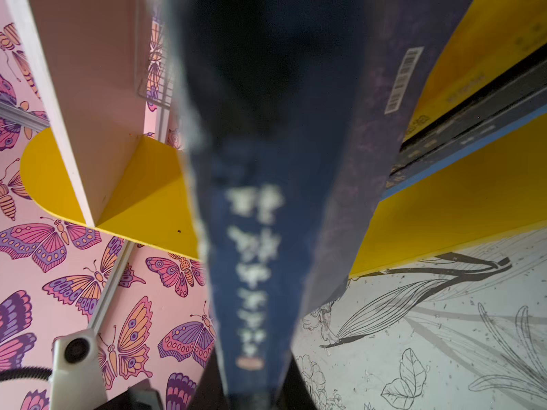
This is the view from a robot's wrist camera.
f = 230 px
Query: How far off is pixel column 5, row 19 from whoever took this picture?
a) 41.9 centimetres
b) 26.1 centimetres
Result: a) 41.9 centimetres
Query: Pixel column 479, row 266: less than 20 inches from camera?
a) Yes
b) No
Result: a) Yes
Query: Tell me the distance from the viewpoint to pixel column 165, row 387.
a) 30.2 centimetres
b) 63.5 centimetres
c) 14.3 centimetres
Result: b) 63.5 centimetres
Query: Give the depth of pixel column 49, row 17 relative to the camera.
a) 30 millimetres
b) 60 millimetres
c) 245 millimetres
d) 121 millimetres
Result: d) 121 millimetres
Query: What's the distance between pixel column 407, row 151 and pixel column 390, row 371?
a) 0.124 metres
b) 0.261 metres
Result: b) 0.261 metres
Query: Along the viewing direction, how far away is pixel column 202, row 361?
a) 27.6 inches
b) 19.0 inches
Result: a) 27.6 inches
